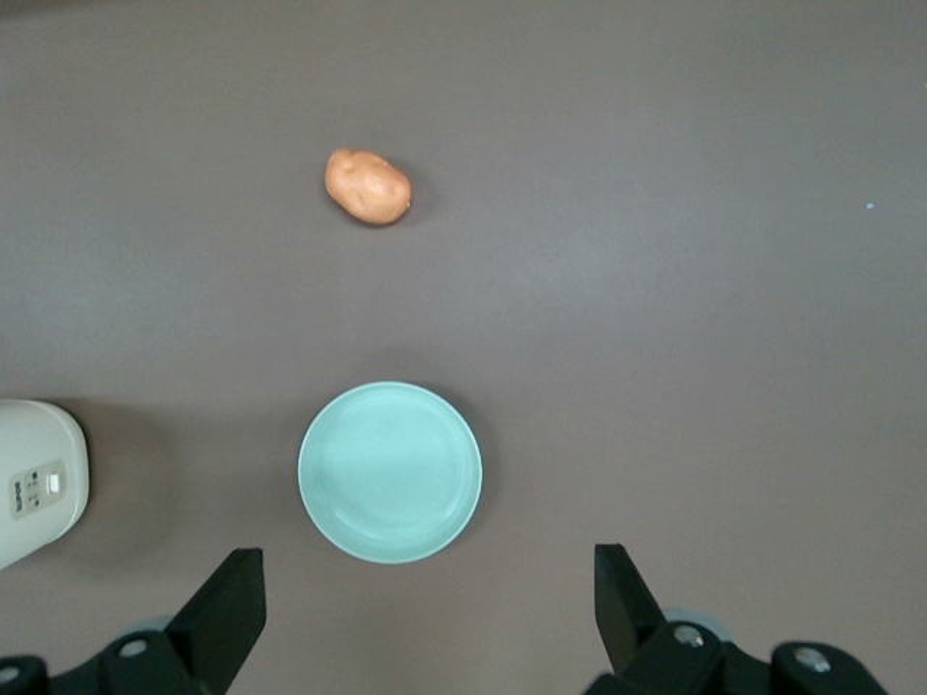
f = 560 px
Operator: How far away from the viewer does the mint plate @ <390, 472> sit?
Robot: 62.1 centimeters.
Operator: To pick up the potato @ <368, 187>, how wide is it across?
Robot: 9.4 centimeters.
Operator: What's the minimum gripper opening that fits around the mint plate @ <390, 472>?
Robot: 20.1 centimeters.
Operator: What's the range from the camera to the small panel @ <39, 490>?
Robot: 53.9 centimeters.
